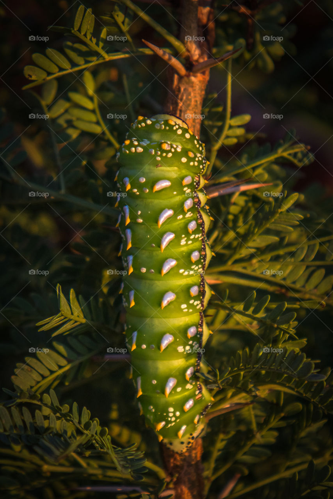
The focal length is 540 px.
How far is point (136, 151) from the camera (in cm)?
11.8
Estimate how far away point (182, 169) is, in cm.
11.9
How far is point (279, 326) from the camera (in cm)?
11.8
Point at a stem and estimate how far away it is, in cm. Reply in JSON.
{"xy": [91, 64], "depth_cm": 11.9}
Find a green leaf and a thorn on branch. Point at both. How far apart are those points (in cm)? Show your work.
Green leaf: at (75, 305), depth ≈ 11.5 cm
Thorn on branch: at (232, 188), depth ≈ 13.3 cm
Gap across the image ≈ 4.5 cm
Depth gap = 13.3 − 11.5 = 1.8 cm
Total distance = √(gap across the image² + depth gap²) = √(4.5² + 1.8²) = 4.8 cm
